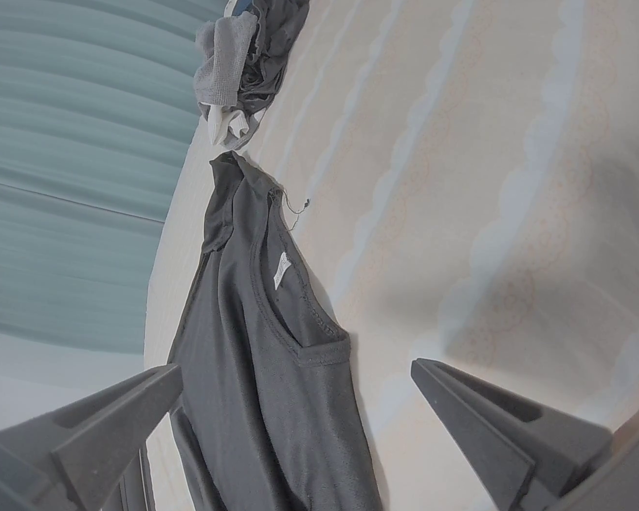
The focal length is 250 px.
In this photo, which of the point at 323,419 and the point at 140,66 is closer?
the point at 323,419

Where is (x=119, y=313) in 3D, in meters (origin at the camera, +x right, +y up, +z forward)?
(-1.773, -0.552, 1.830)

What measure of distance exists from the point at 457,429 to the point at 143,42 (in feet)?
5.897

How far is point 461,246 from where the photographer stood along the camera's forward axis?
116mm

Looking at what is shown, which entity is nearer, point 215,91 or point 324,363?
point 324,363

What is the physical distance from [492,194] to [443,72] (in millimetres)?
89

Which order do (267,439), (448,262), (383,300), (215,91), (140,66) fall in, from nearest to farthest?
(448,262) → (383,300) → (267,439) → (215,91) → (140,66)

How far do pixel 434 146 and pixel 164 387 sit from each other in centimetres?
17.4

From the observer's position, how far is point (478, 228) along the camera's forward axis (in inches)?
4.35

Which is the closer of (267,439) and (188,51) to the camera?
(267,439)

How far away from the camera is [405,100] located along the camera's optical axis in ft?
0.500

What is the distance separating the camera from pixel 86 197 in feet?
3.990

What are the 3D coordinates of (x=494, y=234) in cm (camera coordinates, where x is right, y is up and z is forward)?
(8.0, 0.8, 10.4)

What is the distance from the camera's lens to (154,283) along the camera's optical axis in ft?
3.714

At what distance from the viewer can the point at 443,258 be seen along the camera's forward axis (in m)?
0.123

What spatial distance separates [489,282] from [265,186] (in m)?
0.230

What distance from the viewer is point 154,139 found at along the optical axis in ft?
4.147

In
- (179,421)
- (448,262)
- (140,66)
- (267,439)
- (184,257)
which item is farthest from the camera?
(140,66)

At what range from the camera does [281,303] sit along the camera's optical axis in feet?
0.719

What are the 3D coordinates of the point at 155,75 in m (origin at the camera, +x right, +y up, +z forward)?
(-0.917, 1.036, 1.053)

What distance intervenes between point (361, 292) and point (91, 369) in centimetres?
292.0

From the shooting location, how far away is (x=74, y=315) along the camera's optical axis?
1593 mm

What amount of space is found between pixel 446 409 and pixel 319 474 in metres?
0.124
